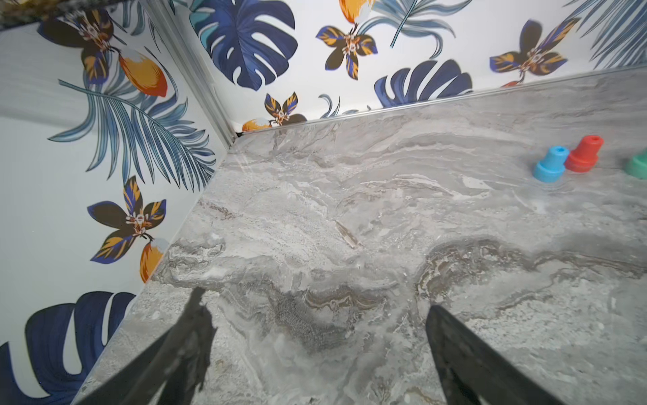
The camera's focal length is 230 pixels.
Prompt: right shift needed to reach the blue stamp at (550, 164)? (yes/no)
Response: Yes.

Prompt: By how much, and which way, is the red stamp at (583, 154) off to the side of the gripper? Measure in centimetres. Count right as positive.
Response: 32.2

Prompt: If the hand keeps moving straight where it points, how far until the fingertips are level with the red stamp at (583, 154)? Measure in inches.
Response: 7.9

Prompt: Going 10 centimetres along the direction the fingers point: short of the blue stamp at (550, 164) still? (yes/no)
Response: Yes.

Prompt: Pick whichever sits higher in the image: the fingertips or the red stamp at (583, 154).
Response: The red stamp at (583, 154).

